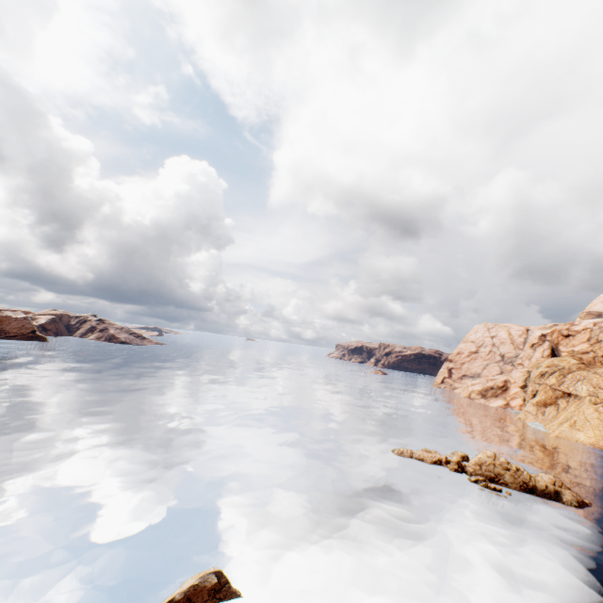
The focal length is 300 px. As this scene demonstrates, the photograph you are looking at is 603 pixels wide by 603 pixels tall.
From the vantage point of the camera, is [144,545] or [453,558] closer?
[144,545]

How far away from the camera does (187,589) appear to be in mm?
13148

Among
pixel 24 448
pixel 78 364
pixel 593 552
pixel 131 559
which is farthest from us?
pixel 78 364

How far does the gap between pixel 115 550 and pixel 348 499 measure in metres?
15.7

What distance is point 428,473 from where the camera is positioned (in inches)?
1208

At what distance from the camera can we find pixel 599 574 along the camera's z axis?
18.5 meters

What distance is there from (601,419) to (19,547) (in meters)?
77.9

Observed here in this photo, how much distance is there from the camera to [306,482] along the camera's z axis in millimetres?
25406

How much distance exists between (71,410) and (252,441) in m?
22.4

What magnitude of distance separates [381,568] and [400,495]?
963 cm

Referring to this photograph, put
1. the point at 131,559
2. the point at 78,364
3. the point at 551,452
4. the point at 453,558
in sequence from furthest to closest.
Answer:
1. the point at 78,364
2. the point at 551,452
3. the point at 453,558
4. the point at 131,559

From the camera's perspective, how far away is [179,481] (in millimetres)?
22938

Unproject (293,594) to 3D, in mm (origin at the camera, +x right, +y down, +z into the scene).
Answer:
(-377, 13826, 14203)

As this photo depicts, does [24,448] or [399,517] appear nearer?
[399,517]

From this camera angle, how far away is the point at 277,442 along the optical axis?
3403 centimetres

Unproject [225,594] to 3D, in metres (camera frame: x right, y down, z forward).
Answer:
(-3.41, 13.14, 13.55)

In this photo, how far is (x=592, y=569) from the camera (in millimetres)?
18828

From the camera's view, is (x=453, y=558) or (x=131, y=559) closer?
(x=131, y=559)

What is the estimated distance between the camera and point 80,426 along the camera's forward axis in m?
31.3

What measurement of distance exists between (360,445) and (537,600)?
71.0 feet

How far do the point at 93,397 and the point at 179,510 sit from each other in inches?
1247

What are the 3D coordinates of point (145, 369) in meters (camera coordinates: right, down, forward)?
(-36.46, 15.97, 70.50)

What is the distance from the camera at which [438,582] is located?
16.1 meters
